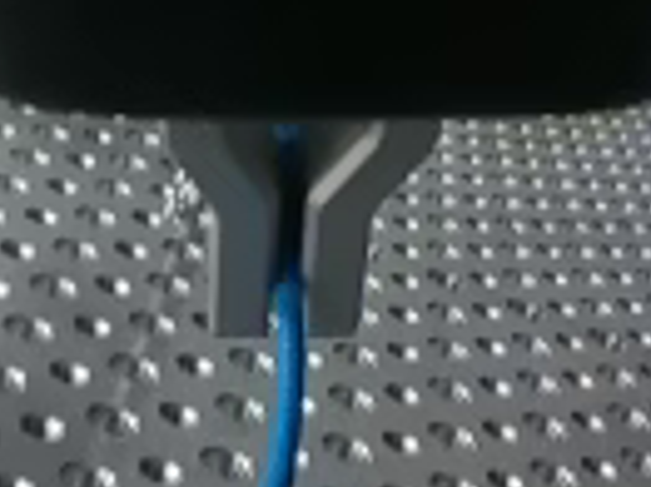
> If I'm looking through this camera, how far away is the point at (529, 305), in cm?
about 36.6 centimeters
> Please verify whether the lens is less than 10 centimeters from the point at (77, 275). Yes or no?
no
> what depth is the point at (340, 479) at
(Unit: cm)
about 25.4 centimeters
> How far into the scene is the point at (628, 400), counting from the camera, in cm?
about 33.4 centimeters
